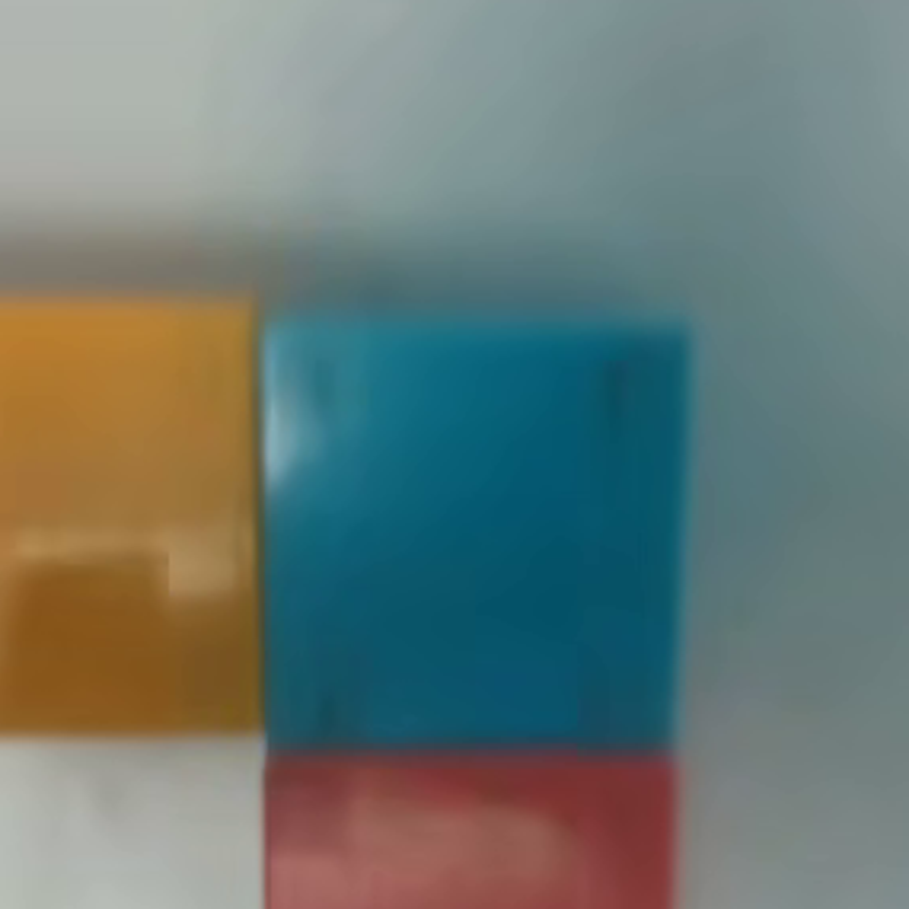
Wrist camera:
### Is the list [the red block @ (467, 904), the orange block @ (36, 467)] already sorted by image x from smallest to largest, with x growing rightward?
no

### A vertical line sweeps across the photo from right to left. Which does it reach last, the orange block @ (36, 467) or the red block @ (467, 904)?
the orange block

